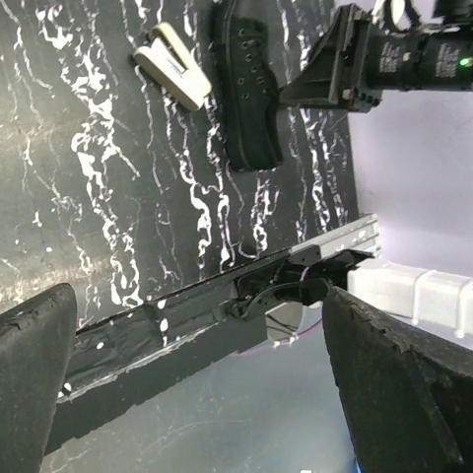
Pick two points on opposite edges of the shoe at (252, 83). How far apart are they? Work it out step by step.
Physical size: about 7.5 cm
Edge pixels: (222, 87), (276, 81)
Size in the image = sqrt((276 - 222)^2 + (87 - 81)^2) = 54 px
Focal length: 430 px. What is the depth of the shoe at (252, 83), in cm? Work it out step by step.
Depth = focal length * physical size / size in the image = 430 * 7.5 / 54 = 59.7 cm
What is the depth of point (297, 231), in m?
0.714
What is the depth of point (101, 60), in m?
0.490
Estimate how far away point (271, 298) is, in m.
0.668
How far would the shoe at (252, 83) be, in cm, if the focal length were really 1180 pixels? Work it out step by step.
Depth = focal length * physical size / size in the image = 1180 * 7.5 / 54 = 163.9 cm
